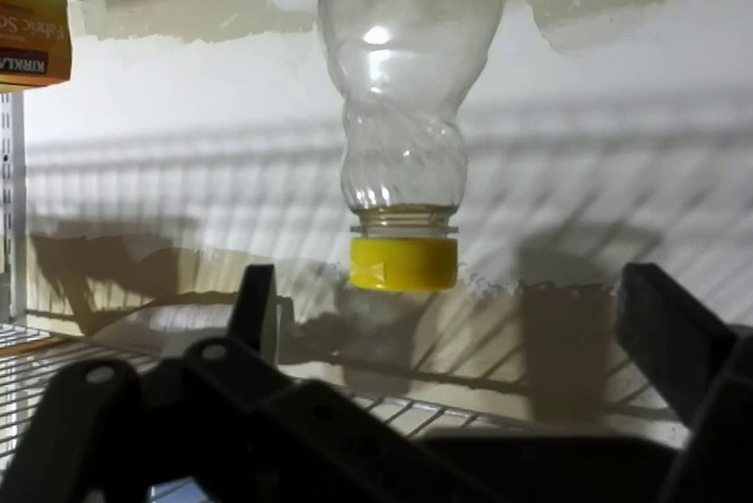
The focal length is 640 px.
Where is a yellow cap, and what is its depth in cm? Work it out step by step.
Pixel: (406, 264)
Opposite edges: (351, 264), (456, 264)
Size in pixels = 456 − 351 = 105 px
Physical size ≈ 3.3 cm
Distance = focal length × physical size ÷ size in pixels = 640 × 3.3 ÷ 105 = 20.1 cm
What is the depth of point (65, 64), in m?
0.488
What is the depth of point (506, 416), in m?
0.480
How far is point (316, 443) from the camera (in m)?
0.084
